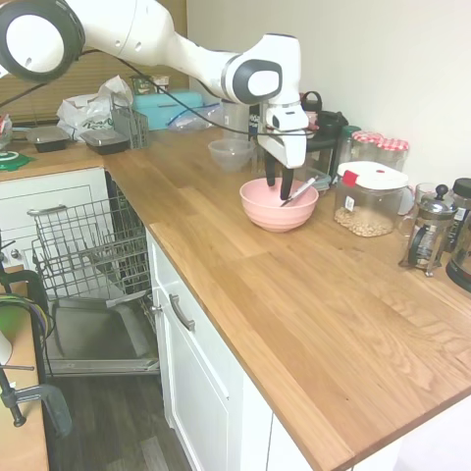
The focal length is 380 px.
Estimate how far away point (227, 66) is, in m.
0.74
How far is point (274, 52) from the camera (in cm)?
73.6
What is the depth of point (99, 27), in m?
0.57
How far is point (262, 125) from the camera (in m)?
0.92
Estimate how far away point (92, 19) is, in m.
0.56
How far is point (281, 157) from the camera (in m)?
0.83
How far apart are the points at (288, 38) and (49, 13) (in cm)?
44.4
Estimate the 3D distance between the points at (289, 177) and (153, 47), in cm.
40.4
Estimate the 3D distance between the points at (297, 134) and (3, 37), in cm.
53.3
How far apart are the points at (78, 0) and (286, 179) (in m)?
0.52
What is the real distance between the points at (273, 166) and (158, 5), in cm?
45.9
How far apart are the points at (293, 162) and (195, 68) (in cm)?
28.4
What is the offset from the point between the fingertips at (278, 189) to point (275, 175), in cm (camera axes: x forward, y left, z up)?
2.3, 0.4, 4.0
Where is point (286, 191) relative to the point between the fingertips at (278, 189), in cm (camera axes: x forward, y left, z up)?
-5.0, -1.1, -1.1
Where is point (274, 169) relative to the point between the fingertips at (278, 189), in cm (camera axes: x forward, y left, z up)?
1.4, 0.8, 5.4
